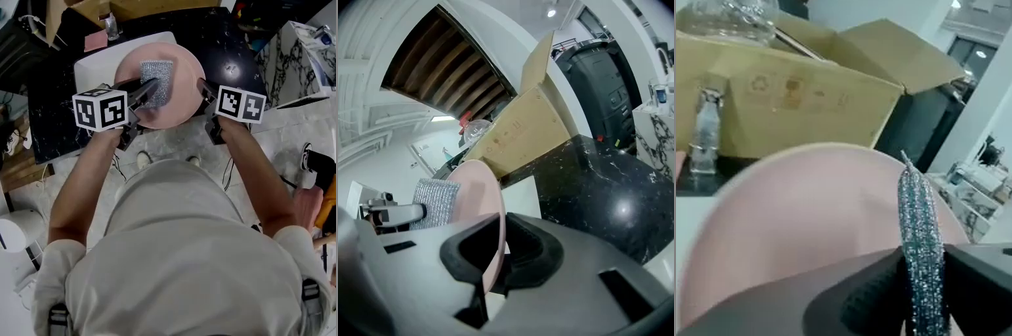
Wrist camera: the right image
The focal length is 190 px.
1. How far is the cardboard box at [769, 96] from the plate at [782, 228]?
0.333 m.
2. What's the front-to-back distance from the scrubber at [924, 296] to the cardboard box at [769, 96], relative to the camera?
0.301 m.
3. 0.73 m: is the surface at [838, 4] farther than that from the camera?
Yes.
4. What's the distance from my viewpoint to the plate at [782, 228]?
0.119 m.
